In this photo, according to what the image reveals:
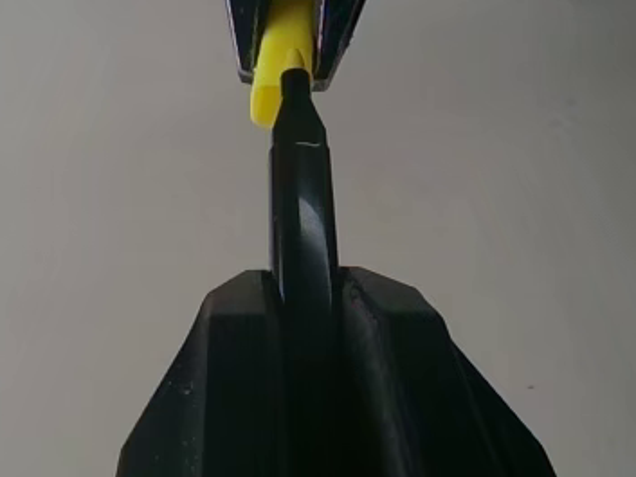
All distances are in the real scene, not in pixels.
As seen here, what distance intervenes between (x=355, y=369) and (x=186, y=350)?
1.9 cm

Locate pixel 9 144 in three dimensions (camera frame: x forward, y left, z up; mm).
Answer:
(280, 126, 39)

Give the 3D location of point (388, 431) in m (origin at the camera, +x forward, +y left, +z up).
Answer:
(0.067, -0.006, -0.018)

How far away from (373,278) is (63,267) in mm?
173

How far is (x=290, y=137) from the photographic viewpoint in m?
0.103

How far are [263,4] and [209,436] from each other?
0.272 ft

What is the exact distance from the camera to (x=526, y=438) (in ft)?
0.220

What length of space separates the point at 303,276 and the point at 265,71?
43mm

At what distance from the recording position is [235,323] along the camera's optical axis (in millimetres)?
73

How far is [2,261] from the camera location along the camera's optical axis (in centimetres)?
23.8

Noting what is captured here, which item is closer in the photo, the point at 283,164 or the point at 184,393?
the point at 184,393

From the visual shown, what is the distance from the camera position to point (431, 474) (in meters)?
0.062

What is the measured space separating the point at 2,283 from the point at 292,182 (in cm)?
17.1

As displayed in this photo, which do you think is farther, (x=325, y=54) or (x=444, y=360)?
(x=325, y=54)

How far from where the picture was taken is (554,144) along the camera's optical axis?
0.258 metres

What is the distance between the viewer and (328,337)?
0.086 metres

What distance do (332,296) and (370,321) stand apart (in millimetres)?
14

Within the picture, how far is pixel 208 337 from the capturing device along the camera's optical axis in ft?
0.234

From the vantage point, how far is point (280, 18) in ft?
0.401

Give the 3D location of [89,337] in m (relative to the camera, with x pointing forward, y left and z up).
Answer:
(0.216, 0.071, -0.031)
